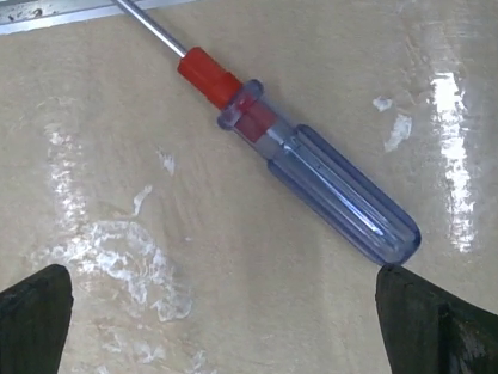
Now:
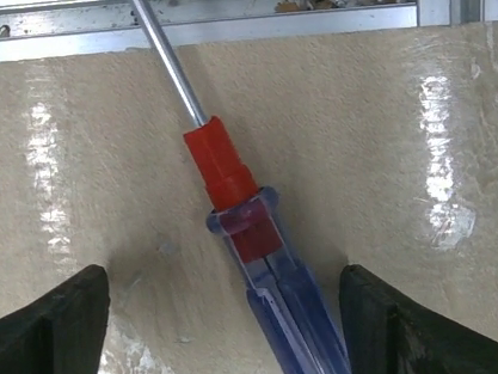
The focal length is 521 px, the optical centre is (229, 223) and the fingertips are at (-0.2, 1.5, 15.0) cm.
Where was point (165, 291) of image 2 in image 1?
[170, 199]
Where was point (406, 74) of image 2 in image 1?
[346, 13]
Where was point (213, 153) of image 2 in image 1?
[200, 73]
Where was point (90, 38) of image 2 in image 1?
[103, 9]
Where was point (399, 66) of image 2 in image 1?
[340, 7]
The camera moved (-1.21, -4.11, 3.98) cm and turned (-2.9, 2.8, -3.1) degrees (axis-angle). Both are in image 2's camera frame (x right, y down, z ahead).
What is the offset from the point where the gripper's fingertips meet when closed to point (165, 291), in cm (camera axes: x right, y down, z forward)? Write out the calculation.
Match in image 1: (170, 199)
Lens distortion: small
Corrected for the turn = (170, 199) rotated by (2.9, -2.8, 3.1) degrees = (146, 168)
Disparity in y = 168 - 291 = -123 px
Pixels from centre = 168 - 223 = -55 px
Depth = (focal length * move down - pixels from centre * move ahead) / disparity = (521 * (-4.11) - (-55) * 3.98) / (-123) = (-2141.31 - (-218.9)) / (-123) = -1922.41 / (-123) = 15.6 cm
Right of the camera = (x - centre x) * depth / focal length = (165 - 229) * 15.6 / 521 = -1.9 cm
Down from the camera = (y - centre y) * depth / focal length = (291 - 223) * 15.6 / 521 = 2.0 cm
From the fingertips = (right, down, depth) - fingertips = (-1.9, 2.0, 15.6) - (-0.2, 1.5, 15.0) = (-1.7, 0.5, 0.6) cm
If I closed now, would that point be between the fingertips? yes
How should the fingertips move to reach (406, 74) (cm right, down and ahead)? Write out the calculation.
Match in image 1: (346, 13)
Lens distortion: small
Corrected for the turn = (346, 13) rotated by (2.9, -2.8, 3.1) degrees = (334, -10)
Disparity in y = -10 - 74 = -84 px
Pixels from centre = -10 - 223 = -233 px
Depth = (focal length * move down - pixels from centre * move ahead) / disparity = (521 * (-4.11) - (-233) * 3.98) / (-84) = (-2141.31 - (-927.34)) / (-84) = -1213.97 / (-84) = 14.5 cm
Right of the camera = (x - centre x) * depth / focal length = (406 - 229) * 14.5 / 521 = 4.9 cm
Down from the camera = (y - centre y) * depth / focal length = (74 - 223) * 14.5 / 521 = -4.1 cm
From the fingertips = (right, down, depth) - fingertips = (4.9, -4.1, 14.5) - (-0.2, 1.5, 15.0) = (5.1, -5.6, -0.5) cm
If I closed now, would that point be between the fingertips? no
